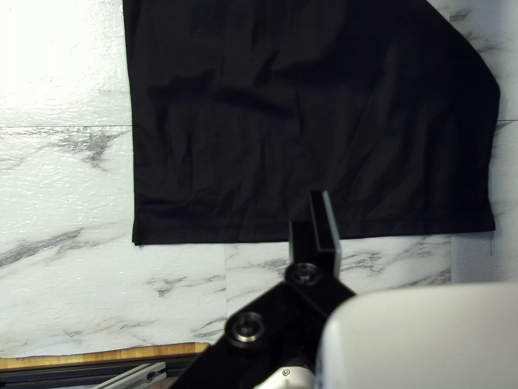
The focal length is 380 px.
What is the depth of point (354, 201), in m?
0.493
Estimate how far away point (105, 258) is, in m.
0.463
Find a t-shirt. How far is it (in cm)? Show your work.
Pixel: (302, 96)
Opposite edges: (132, 122), (496, 113)
Span in pixels = √((496 - 132)² + (122 - 113)²) = 364 px
True span ≈ 47.6 cm
Distance from the camera = focal length · true span / span in pixels = 380 · 47.6 / 364 = 49.7 cm
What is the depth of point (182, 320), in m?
0.479
